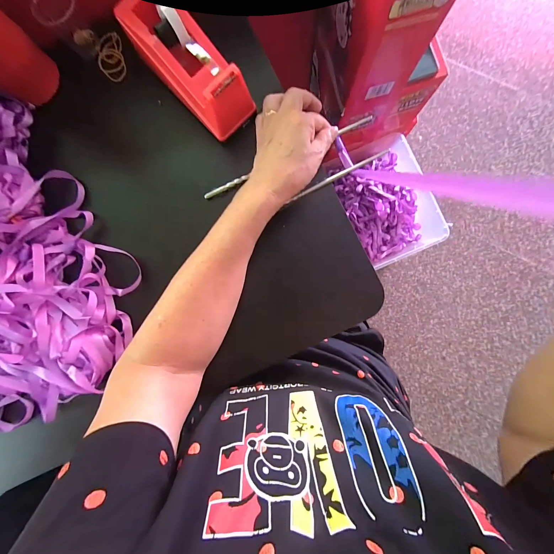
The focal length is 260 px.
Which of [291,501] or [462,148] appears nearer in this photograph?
[291,501]

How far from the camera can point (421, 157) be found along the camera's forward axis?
1.114m

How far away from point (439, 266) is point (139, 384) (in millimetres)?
1148

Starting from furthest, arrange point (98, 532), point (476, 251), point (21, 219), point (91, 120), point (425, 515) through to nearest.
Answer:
point (476, 251) → point (91, 120) → point (21, 219) → point (425, 515) → point (98, 532)

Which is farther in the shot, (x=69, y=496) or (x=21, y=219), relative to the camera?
(x=21, y=219)

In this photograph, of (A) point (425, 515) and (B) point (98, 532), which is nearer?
(B) point (98, 532)

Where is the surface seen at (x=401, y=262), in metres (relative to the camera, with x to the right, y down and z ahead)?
(0.505, -0.060, 1.073)

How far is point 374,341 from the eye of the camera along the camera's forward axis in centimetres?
43.8

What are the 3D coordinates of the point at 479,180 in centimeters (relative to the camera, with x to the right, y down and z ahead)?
(85.2, -40.7, 111.3)

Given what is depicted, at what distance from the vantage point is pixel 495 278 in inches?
41.99

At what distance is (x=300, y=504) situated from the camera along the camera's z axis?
17.5 centimetres

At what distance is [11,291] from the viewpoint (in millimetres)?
290

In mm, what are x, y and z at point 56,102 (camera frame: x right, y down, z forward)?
(-307, -243, 368)

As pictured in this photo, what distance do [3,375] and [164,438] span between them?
0.233 m

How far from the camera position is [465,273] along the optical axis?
1064 mm

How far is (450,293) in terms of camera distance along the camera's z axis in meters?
1.063

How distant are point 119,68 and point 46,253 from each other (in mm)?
262

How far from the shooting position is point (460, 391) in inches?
41.38

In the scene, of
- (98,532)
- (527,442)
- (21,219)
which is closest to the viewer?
(98,532)

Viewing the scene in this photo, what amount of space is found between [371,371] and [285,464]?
0.226m

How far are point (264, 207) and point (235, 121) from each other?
12.5 centimetres

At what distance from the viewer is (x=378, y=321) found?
3.476 ft

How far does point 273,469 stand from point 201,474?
0.052 meters
